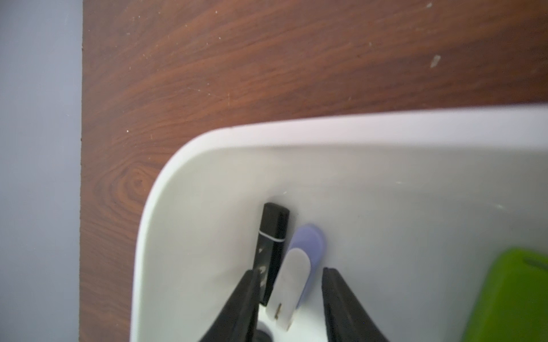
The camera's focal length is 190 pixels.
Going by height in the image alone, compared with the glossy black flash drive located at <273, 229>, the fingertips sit lower.
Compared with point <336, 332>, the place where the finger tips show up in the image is higher.
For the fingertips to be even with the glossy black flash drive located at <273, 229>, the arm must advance 27 millimeters.
